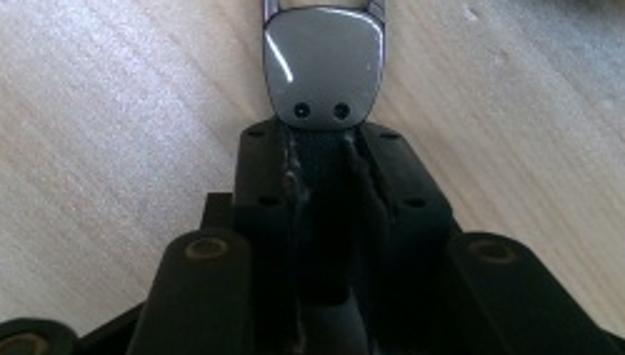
Operator: Does the metal clip @ (323, 8) lie farther from the camera than point (36, 236)? Write 1 for yes and 0 for no.
Robot: 0
Operator: Does point (566, 183) lie farther from the camera than point (358, 108)? Write 1 for yes and 0 for no.
Robot: 1
Operator: What distance is there between point (566, 183) and the metal clip @ (323, 8)?
Robot: 6.5 cm.
Operator: Roughly how far is point (78, 28) from point (348, 76) in the actual scene?
Robot: 5.2 cm.
